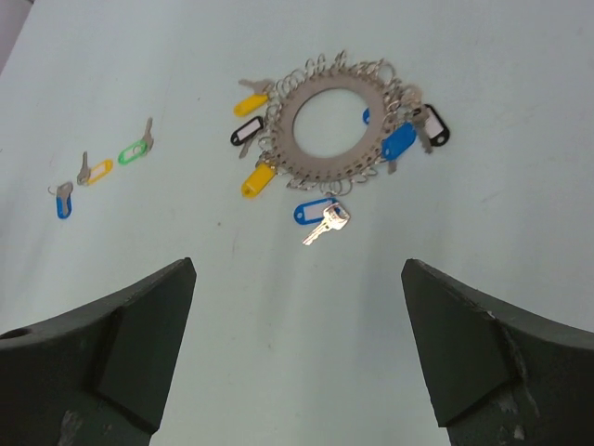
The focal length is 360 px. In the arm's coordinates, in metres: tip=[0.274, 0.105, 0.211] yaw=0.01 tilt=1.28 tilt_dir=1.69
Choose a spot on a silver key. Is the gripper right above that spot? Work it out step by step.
Silver key: pixel (335, 219)
Spot straight below the gripper: (378, 319)
Offset right in the picture ~ -0.033 m
Offset up in the picture ~ 0.097 m
Picture right, in the arm's axes = (cos(yaw), sin(yaw)) = (cos(0.01), sin(0.01)) = (1.000, 0.010)
Picture up, in the arm's axes = (-sin(yaw), cos(yaw)) = (-0.010, 1.000)
Move = offset right * picture right + offset up * picture up = -0.033 * (1.000, 0.010) + 0.097 * (-0.010, 1.000) = (-0.034, 0.097) m
Goal = tip + move = (0.274, 0.105) + (-0.034, 0.097) = (0.240, 0.202) m
Length of the move = sqrt((-0.034)**2 + 0.097**2) = 0.103 m
Lined up (within 0.02 m)? 0.103 >= 0.02, so no
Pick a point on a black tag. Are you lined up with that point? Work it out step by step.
Black tag: pixel (246, 136)
Spot straight below the gripper: (378, 319)
Offset right in the picture ~ -0.134 m
Offset up in the picture ~ 0.215 m
Picture right, in the arm's axes = (cos(yaw), sin(yaw)) = (cos(0.01), sin(0.01)) = (1.000, 0.010)
Picture up, in the arm's axes = (-sin(yaw), cos(yaw)) = (-0.010, 1.000)
Move = offset right * picture right + offset up * picture up = -0.134 * (1.000, 0.010) + 0.215 * (-0.010, 1.000) = (-0.136, 0.214) m
Goal = tip + move = (0.274, 0.105) + (-0.136, 0.214) = (0.138, 0.319) m
Length of the move = sqrt((-0.136)**2 + 0.214**2) = 0.254 m
Lined up (within 0.02 m)? 0.254 >= 0.02, so no
